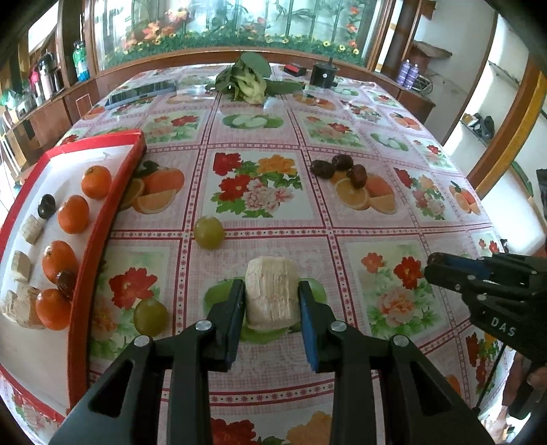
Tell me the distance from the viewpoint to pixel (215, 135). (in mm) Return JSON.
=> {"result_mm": 237}
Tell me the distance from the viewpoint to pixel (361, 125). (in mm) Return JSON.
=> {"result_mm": 317}
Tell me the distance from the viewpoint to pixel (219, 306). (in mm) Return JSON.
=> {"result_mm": 88}
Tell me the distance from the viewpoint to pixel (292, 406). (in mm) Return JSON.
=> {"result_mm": 96}
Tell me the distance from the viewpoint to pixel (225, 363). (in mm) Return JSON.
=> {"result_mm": 62}
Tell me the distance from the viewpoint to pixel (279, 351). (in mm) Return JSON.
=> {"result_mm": 119}
